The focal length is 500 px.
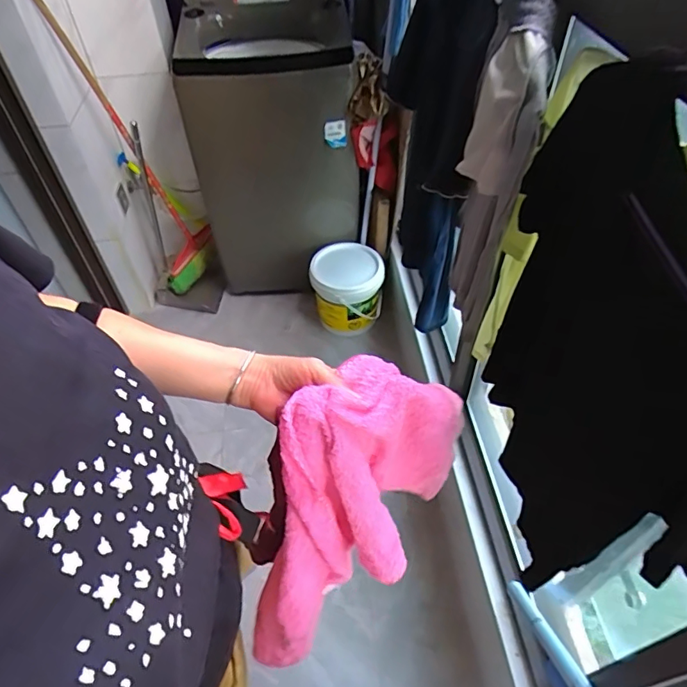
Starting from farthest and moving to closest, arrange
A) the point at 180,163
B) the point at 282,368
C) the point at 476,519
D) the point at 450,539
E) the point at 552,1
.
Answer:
the point at 180,163
the point at 450,539
the point at 476,519
the point at 552,1
the point at 282,368

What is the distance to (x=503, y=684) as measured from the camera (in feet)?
3.713

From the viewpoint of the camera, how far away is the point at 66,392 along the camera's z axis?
0.248 m

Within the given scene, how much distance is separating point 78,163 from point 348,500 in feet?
4.802

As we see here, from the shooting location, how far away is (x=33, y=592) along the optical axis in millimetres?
208

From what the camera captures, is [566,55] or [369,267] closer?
[566,55]

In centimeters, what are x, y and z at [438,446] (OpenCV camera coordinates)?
(10.8, 11.7, 57.2)

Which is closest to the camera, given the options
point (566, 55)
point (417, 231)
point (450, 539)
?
point (566, 55)

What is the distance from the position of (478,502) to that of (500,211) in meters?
0.763

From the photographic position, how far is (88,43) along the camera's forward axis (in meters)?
1.574

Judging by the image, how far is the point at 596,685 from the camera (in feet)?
2.260

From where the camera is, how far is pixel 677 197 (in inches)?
17.02

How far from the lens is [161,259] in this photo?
1.956 metres

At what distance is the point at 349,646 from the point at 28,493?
47.91 inches

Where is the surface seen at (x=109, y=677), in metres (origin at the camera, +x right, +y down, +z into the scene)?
(-0.105, 0.150, 0.226)

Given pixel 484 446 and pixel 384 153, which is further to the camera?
pixel 384 153

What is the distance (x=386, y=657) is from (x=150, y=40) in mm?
1892

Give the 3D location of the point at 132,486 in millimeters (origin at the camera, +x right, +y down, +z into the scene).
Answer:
(-113, 77, 270)

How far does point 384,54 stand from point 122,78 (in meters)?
0.856

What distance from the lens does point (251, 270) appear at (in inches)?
77.66

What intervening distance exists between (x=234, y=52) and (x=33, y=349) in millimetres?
1773

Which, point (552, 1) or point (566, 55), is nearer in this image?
point (552, 1)

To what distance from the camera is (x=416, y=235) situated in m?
1.594
